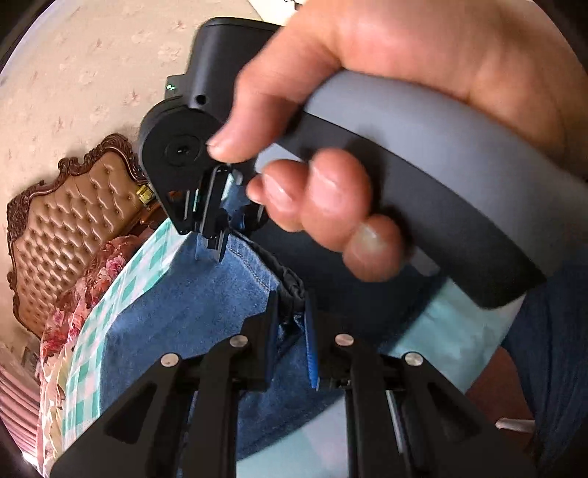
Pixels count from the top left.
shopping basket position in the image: not in view
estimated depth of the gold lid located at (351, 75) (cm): not in view
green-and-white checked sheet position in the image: (136, 279)
